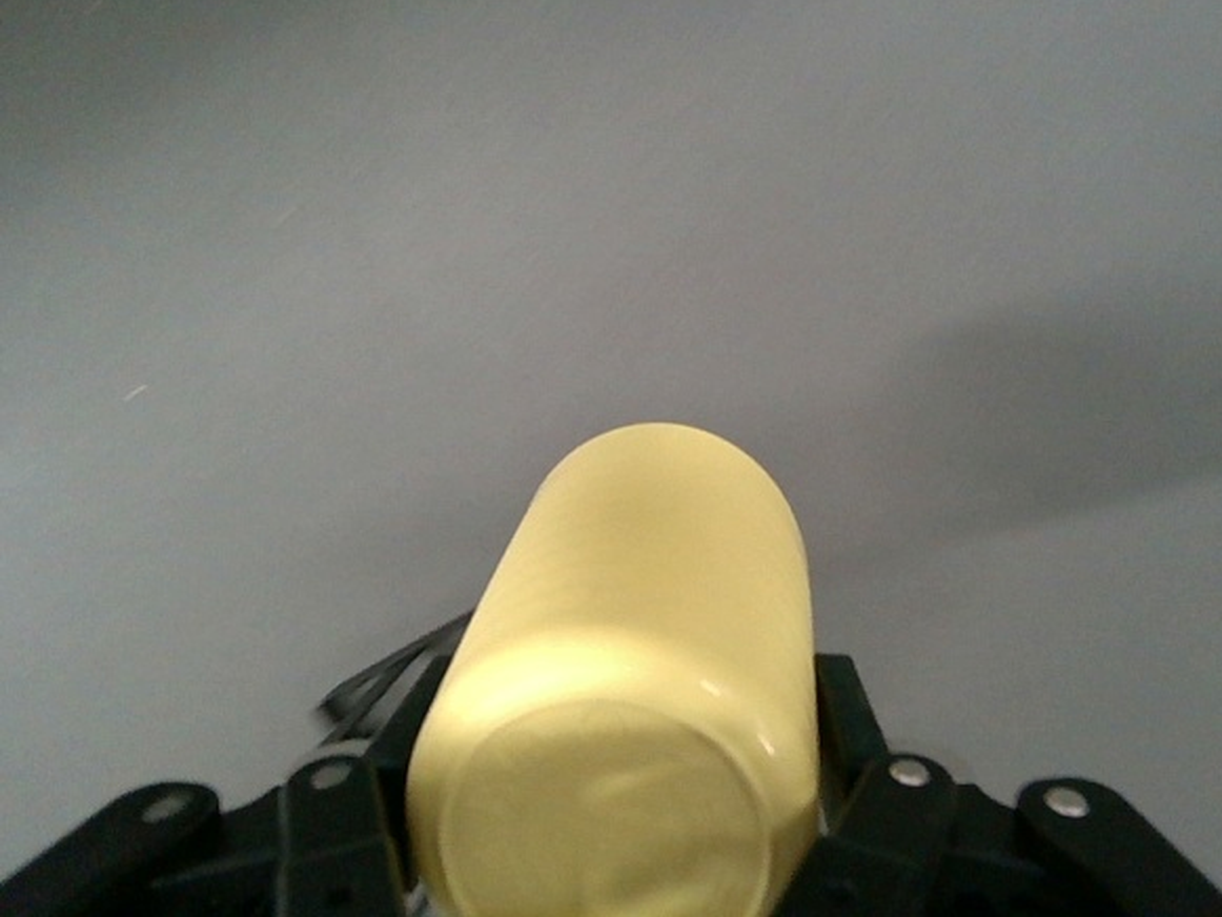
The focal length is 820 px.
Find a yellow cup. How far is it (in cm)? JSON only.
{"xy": [615, 760], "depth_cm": 11.0}
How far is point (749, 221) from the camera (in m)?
0.31
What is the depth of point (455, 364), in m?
0.35
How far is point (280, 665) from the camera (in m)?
0.42
